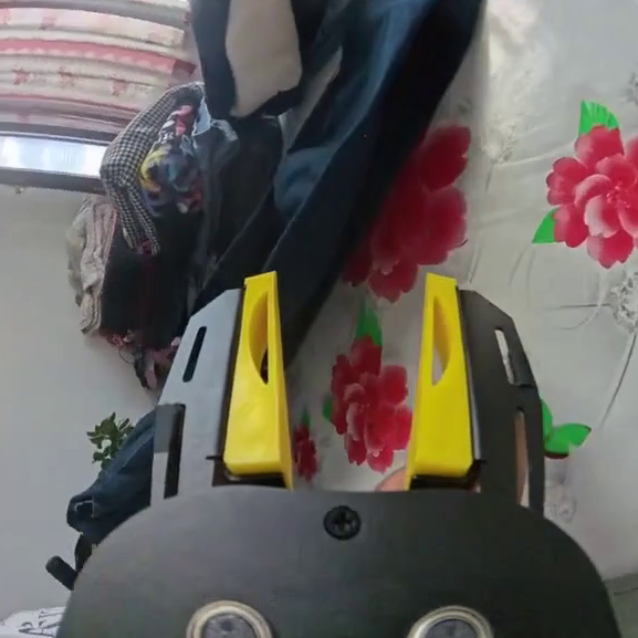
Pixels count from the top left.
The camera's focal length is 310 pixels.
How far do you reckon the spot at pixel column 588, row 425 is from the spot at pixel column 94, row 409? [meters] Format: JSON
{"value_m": 1.816}
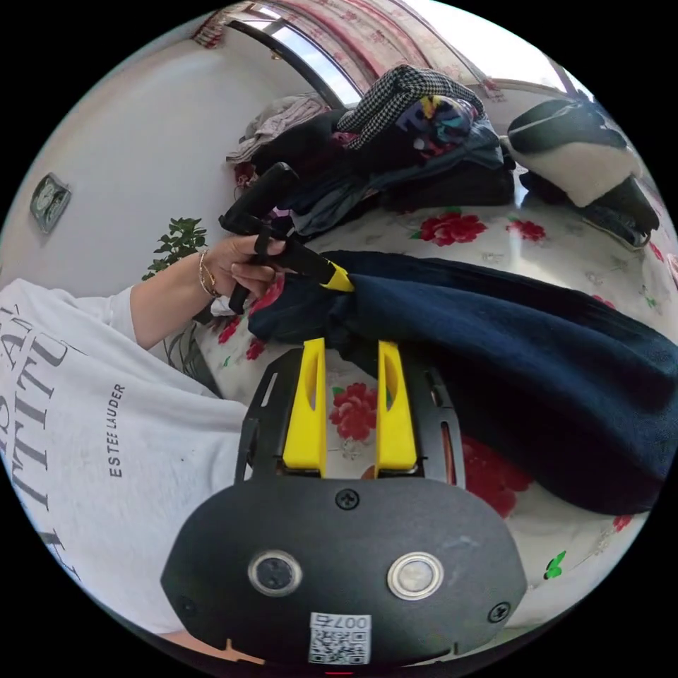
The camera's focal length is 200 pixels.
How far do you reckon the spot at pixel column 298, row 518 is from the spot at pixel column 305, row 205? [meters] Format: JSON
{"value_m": 0.764}
